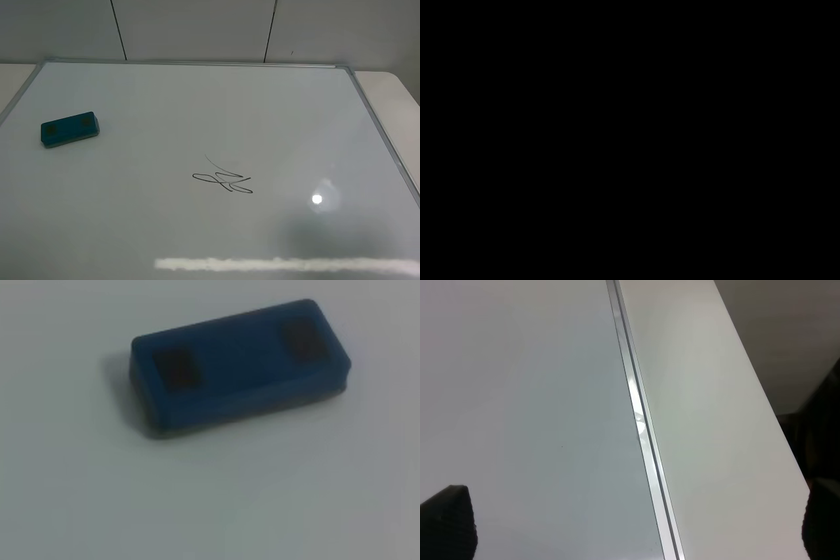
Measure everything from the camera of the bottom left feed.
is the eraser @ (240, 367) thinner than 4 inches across Yep
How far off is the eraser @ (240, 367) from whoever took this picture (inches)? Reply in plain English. Approximately 15.5 inches.
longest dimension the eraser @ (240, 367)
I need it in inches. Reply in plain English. Around 5.0 inches, longest side.
